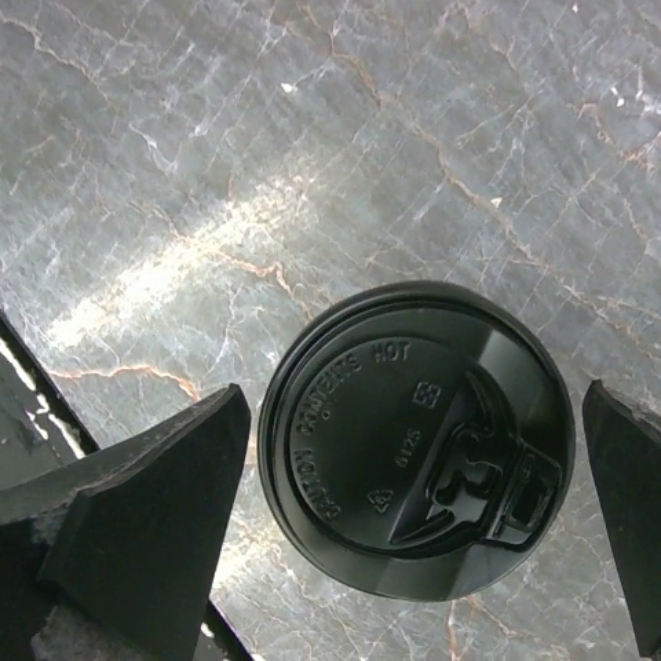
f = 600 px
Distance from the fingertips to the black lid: 0.6 cm.
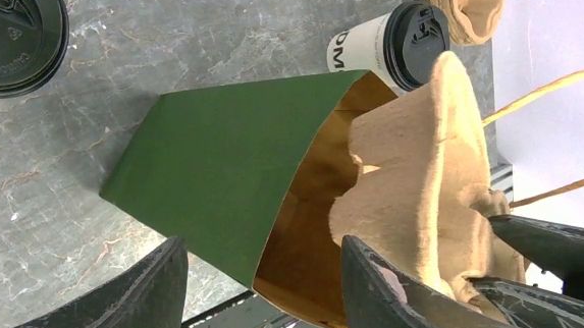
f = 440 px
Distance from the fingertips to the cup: 34.9 cm.
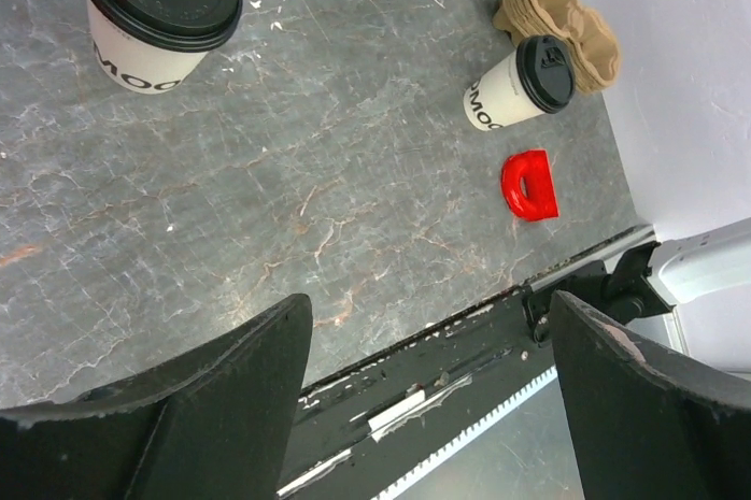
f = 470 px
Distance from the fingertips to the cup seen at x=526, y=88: 41.3 cm.
